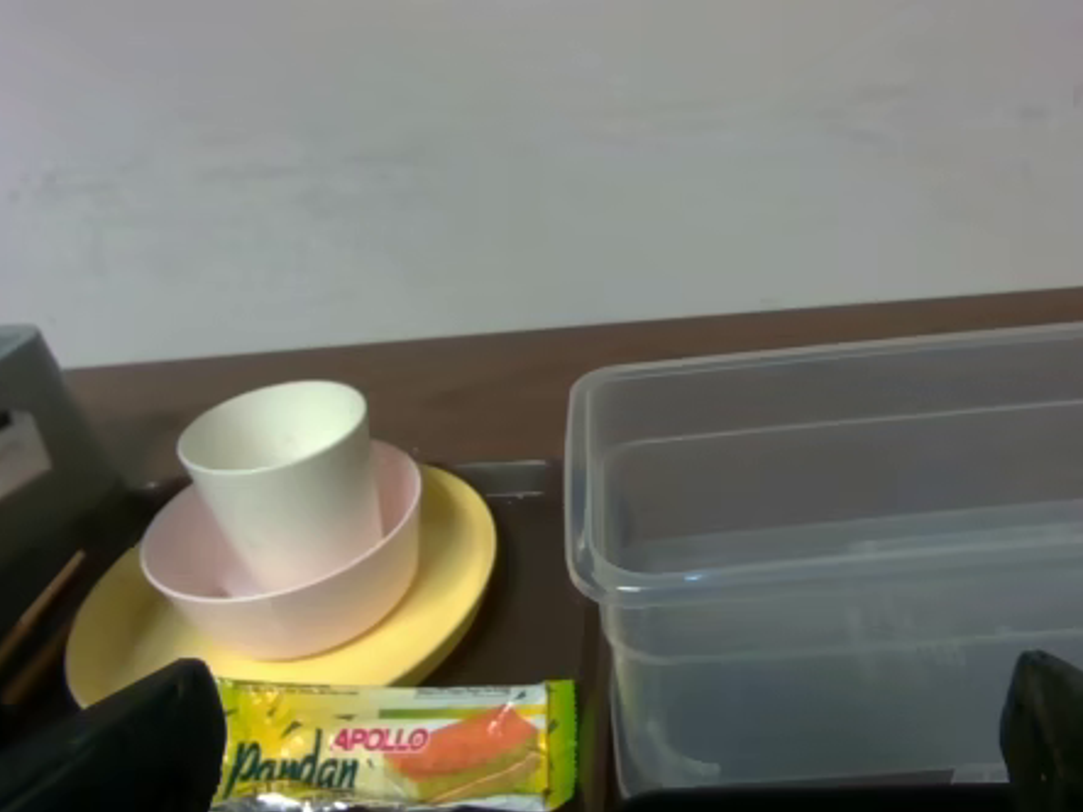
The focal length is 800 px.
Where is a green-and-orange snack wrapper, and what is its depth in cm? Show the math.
Location: (328, 747)
Edges: (396, 688), (396, 808)
Apparent size = 808 - 688 = 120 px
Real size: about 4.2 cm
Distance from the camera = focal length * real size / apparent size = 800 * 4.2 / 120 = 28.0 cm
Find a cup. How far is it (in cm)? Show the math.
Location: (319, 500)
Edges: (214, 519), (371, 440)
Apparent size = sqrt((371 - 214)^2 + (519 - 440)^2) = 176 px
Real size: about 6.8 cm
Distance from the camera = focal length * real size / apparent size = 800 * 6.8 / 176 = 30.9 cm
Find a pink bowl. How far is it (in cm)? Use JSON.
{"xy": [292, 622], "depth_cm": 31.4}
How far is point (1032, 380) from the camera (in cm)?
32.0
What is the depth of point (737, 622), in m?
0.22
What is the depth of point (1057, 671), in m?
0.08
